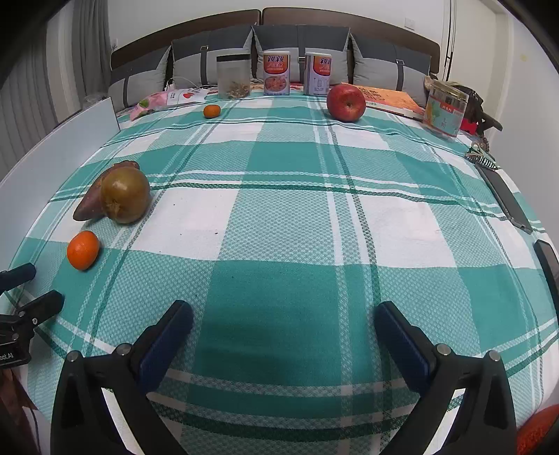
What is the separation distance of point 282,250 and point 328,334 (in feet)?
0.20

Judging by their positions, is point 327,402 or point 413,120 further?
point 413,120

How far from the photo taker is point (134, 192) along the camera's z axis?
5.41 inches

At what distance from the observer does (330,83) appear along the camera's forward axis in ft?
3.36

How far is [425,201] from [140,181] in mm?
259

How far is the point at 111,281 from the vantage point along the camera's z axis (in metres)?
0.12

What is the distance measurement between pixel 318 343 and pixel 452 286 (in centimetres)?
10.7

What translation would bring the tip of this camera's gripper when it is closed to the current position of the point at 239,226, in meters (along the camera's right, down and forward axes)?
(-0.032, -0.047, 0.022)

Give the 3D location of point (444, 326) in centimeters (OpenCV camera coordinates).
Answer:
(10.2, 5.4, 9.9)

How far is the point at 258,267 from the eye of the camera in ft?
0.42

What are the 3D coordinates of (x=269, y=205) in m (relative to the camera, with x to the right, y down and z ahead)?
(-0.010, -0.028, 0.167)

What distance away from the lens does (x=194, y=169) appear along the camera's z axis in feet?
0.67

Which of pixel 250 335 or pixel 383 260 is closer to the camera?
pixel 250 335

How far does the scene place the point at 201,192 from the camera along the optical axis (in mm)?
179

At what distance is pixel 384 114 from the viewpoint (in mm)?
374

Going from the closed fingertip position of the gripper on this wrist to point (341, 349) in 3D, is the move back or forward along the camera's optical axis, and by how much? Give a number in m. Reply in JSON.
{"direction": "back", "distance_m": 0.033}

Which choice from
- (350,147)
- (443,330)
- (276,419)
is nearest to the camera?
(276,419)

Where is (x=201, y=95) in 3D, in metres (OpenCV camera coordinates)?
(-0.218, -0.388, 0.449)

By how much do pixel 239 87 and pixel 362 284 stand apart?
0.52 metres

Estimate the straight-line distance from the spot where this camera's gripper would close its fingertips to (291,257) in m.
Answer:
0.03

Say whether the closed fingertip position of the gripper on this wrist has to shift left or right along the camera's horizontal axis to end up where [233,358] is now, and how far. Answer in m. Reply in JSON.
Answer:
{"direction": "left", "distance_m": 0.026}

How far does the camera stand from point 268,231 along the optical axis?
0.15 m

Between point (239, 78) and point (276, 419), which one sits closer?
point (276, 419)

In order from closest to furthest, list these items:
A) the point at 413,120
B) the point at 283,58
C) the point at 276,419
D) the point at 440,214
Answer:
the point at 276,419 < the point at 440,214 < the point at 283,58 < the point at 413,120

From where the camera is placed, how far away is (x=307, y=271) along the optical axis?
12.8 cm

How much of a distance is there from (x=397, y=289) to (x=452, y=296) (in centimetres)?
4.8

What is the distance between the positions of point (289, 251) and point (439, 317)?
109 mm
